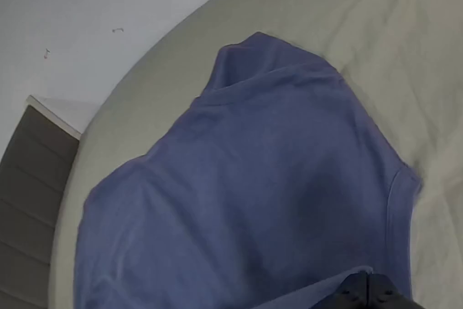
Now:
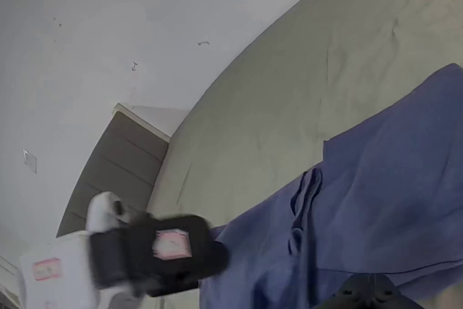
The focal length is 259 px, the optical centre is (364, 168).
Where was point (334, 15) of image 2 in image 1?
[251, 21]
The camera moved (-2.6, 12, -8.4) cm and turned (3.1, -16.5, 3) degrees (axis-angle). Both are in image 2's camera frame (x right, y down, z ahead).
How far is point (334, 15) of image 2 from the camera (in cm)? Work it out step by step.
Same point in image 1: (251, 21)
Lens distortion: too large to triangulate
Estimated depth ~ 54.5 cm
